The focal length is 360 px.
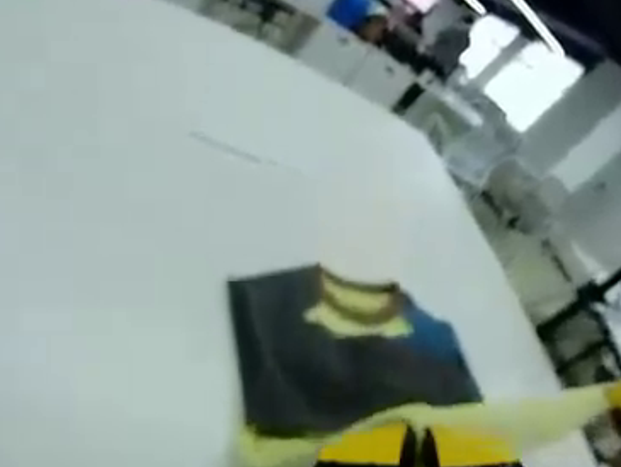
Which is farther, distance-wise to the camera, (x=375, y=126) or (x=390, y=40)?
(x=390, y=40)

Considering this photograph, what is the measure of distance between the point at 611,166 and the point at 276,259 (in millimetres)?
5413

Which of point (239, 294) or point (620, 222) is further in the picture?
point (620, 222)

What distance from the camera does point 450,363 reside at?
1.414 feet

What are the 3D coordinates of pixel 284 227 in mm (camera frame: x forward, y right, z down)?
(471, -33, -8)

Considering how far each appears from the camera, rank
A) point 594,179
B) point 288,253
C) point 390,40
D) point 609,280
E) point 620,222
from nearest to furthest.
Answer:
point 288,253
point 609,280
point 390,40
point 620,222
point 594,179

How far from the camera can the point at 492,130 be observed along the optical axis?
2.221m

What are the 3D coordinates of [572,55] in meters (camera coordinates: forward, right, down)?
(4.505, 4.182, -3.309)

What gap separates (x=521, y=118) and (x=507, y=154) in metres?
3.725

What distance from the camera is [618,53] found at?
9.948 feet

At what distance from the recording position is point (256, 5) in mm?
3954

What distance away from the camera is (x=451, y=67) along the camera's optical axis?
10.926ft

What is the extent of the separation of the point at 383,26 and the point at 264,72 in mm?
1796

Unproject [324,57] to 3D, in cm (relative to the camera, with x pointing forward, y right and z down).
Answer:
(219.0, 2.3, -114.9)

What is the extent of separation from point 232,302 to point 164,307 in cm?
6.9

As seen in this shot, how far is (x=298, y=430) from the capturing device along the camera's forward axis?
0.273m

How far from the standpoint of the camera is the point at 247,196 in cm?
47.3

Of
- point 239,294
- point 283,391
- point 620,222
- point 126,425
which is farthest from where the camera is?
point 620,222

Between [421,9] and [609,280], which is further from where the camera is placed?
[421,9]

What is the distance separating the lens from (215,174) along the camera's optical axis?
18.42 inches

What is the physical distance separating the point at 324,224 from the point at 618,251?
481.3cm

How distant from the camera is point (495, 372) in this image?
18.97 inches

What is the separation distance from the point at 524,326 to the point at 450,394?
378 millimetres
